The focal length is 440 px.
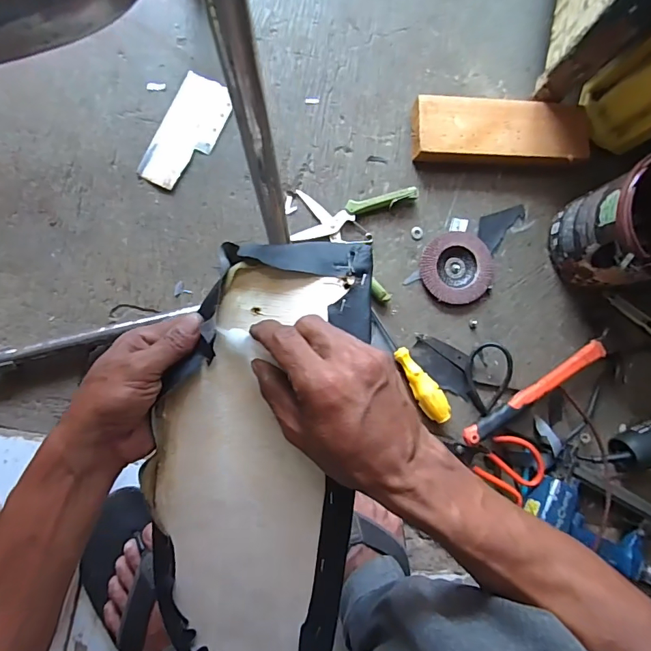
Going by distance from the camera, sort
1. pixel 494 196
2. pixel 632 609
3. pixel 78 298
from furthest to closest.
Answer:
pixel 494 196, pixel 78 298, pixel 632 609

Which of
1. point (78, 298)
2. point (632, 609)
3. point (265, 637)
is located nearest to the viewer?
point (632, 609)

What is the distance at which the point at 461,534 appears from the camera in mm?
273

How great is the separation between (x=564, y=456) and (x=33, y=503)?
59.0 centimetres

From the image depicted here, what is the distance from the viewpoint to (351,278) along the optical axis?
1.142 feet

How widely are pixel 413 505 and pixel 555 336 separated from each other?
0.438m

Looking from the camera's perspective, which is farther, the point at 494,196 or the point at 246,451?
the point at 494,196

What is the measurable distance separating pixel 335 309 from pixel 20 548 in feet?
0.884

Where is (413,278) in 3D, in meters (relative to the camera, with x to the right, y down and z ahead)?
(0.118, -0.063, 0.594)

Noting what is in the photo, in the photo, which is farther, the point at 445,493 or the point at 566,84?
the point at 566,84

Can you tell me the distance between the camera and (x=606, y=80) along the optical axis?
1.919 ft

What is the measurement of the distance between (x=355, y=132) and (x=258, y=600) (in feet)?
1.805

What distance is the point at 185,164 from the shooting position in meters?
0.567

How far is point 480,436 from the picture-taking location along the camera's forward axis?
55.8 cm

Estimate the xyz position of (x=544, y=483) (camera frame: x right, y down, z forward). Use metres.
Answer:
(0.281, 0.203, 0.565)

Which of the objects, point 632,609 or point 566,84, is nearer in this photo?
point 632,609

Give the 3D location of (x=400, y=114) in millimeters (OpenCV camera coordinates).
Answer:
(103, -290, 605)

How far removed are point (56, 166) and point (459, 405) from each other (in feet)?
1.983

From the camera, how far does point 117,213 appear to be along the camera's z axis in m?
0.558

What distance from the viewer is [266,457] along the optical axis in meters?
0.346

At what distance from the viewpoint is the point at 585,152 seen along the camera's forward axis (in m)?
0.594

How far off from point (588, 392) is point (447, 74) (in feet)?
1.590

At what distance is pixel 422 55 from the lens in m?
0.611
